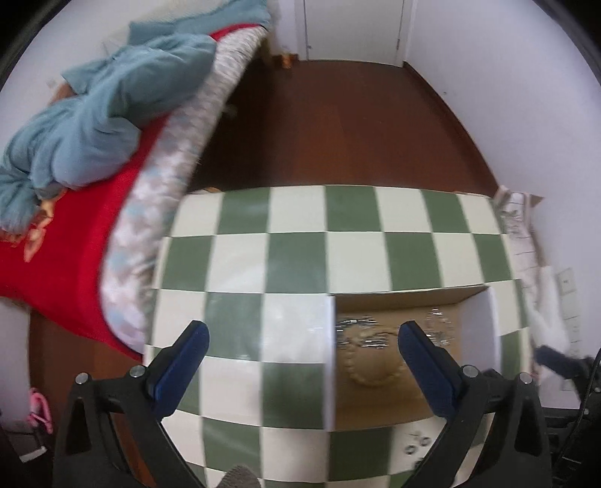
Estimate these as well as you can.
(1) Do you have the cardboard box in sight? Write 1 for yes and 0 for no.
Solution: 1
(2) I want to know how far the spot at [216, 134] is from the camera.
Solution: 106.7 cm.
